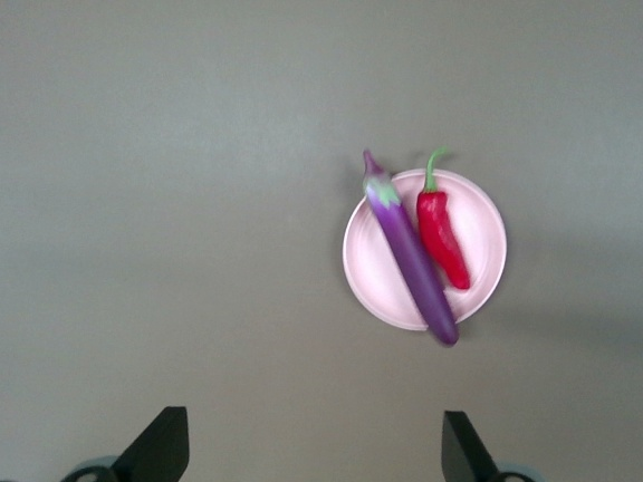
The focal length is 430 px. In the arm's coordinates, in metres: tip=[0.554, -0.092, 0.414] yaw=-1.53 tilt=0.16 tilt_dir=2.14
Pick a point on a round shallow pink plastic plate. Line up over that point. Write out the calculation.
Round shallow pink plastic plate: pixel (373, 272)
Going straight down, the gripper lands at: (377, 267)
Gap right in the picture ≈ -0.005 m
Gap up in the picture ≈ -0.008 m
Picture right, in the arm's axes = (cos(yaw), sin(yaw)) = (cos(-1.53), sin(-1.53)) = (0.041, -0.999)
Picture up, in the arm's axes = (-sin(yaw), cos(yaw)) = (0.999, 0.041)
Move = gap right × picture right + gap up × picture up = -0.005 × (0.041, -0.999) + (-0.008) × (0.999, 0.041) = (-0.008, 0.005) m
New position = tip + move = (0.554, -0.092) + (-0.008, 0.005) = (0.546, -0.087) m
Distance to move = √((-0.008)² + 0.005²) = 0.009 m
Already lined up (within 0.02 m)? 0.009 < 0.02, so yes
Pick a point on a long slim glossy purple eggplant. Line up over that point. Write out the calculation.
Long slim glossy purple eggplant: pixel (414, 264)
Going straight down, the gripper lands at: (377, 267)
Gap right in the picture ≈ 0.046 m
Gap up in the picture ≈ 0.010 m
Picture right, in the arm's axes = (cos(yaw), sin(yaw)) = (cos(-1.53), sin(-1.53)) = (0.041, -0.999)
Picture up, in the arm's axes = (-sin(yaw), cos(yaw)) = (0.999, 0.041)
Move = gap right × picture right + gap up × picture up = 0.046 × (0.041, -0.999) + 0.010 × (0.999, 0.041) = (0.012, -0.046) m
New position = tip + move = (0.554, -0.092) + (0.012, -0.046) = (0.566, -0.138) m
Distance to move = √(0.012² + (-0.046)²) = 0.048 m
Already lined up (within 0.02 m)? 0.048 ≥ 0.02, so no
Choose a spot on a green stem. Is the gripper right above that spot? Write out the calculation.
Green stem: pixel (430, 186)
Going straight down, the gripper lands at: (377, 267)
Gap right in the picture ≈ 0.065 m
Gap up in the picture ≈ 0.100 m
Picture right, in the arm's axes = (cos(yaw), sin(yaw)) = (cos(-1.53), sin(-1.53)) = (0.041, -0.999)
Picture up, in the arm's axes = (-sin(yaw), cos(yaw)) = (0.999, 0.041)
Move = gap right × picture right + gap up × picture up = 0.065 × (0.041, -0.999) + 0.100 × (0.999, 0.041) = (0.103, -0.061) m
New position = tip + move = (0.554, -0.092) + (0.103, -0.061) = (0.657, -0.153) m
Distance to move = √(0.103² + (-0.061)²) = 0.120 m
Lined up (within 0.02 m)? 0.120 ≥ 0.02, so no
